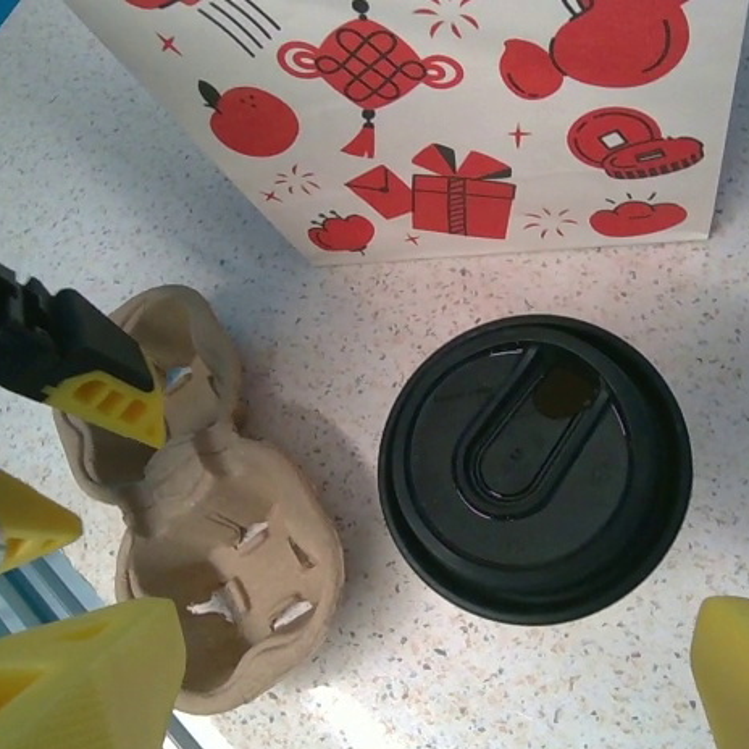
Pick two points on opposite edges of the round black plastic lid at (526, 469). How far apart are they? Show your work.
Real size ≈ 8.6 cm
Edges: (378, 469), (691, 469)
Size in pixels = 691 - 378 = 313 px
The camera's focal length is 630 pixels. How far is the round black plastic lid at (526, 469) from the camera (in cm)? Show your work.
Depth = focal length * real size / size in pixels = 630 * 8.6 / 313 = 17.3 cm
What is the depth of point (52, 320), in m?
0.226
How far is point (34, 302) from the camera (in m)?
0.225
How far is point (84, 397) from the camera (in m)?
0.232
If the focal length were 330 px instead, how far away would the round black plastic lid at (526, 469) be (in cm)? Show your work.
Depth = focal length * real size / size in pixels = 330 * 8.6 / 313 = 9.1 cm
